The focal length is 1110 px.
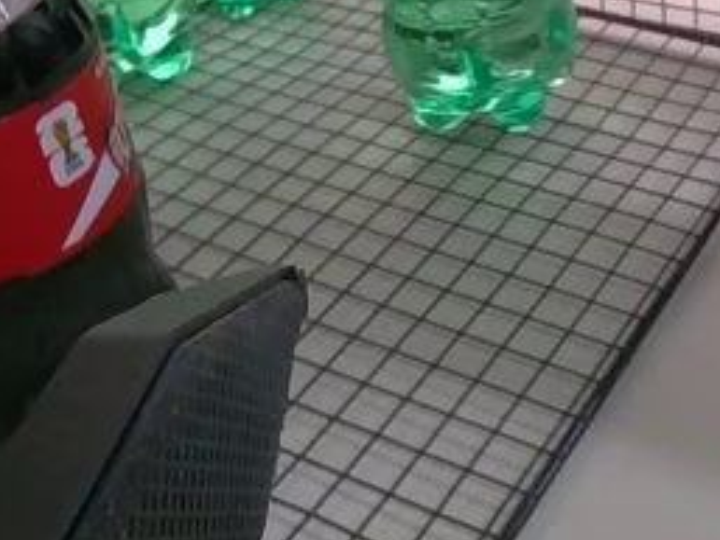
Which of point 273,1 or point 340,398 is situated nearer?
point 340,398

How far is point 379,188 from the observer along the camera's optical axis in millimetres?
351

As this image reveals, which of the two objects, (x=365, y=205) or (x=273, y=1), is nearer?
(x=365, y=205)

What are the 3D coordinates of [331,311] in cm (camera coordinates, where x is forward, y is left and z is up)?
(30.9, 0.7, -1.1)

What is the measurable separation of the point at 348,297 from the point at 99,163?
9.7 cm

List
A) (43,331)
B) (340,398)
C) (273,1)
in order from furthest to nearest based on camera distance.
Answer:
(273,1) → (340,398) → (43,331)

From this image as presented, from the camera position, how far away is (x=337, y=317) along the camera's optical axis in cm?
30.7

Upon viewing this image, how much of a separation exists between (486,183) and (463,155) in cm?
1.7

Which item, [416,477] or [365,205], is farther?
[365,205]

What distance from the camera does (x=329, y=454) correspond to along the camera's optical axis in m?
0.27

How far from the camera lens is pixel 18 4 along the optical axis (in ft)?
0.71

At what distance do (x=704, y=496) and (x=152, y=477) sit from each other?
0.20 metres

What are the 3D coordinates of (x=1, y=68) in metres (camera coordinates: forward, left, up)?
(0.212, 0.064, 0.037)

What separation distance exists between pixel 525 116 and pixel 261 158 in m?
0.09

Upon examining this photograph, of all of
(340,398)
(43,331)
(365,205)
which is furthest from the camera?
(365,205)

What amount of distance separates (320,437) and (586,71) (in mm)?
186

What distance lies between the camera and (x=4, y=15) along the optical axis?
0.702 ft

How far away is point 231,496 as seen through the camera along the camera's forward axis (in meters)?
0.09

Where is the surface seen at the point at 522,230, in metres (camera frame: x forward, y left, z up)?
(0.326, -0.048, 0.012)

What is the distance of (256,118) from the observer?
1.280 ft

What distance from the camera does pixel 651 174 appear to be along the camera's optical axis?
0.34 metres

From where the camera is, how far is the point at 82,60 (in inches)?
8.86
